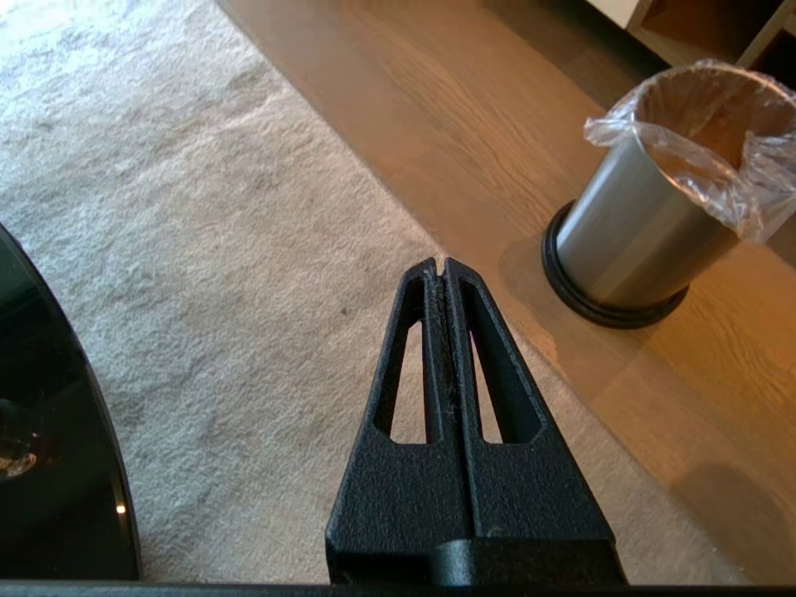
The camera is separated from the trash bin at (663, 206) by 58.4 cm.
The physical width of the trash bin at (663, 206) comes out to 21.1 cm.
